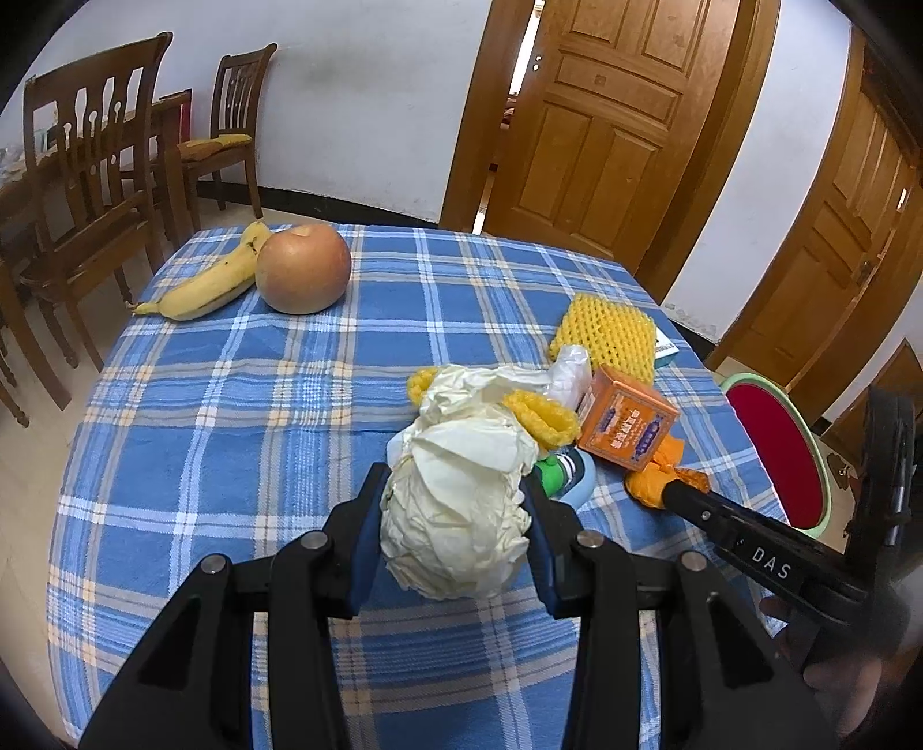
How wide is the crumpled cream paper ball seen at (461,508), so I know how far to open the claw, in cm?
About 3.7 cm, judging by the image.

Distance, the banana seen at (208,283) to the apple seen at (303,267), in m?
I'd say 0.084 m.

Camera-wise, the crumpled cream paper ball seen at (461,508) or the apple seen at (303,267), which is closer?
The closer one is the crumpled cream paper ball.

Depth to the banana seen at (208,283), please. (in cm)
Somewhere near 20.9 cm.

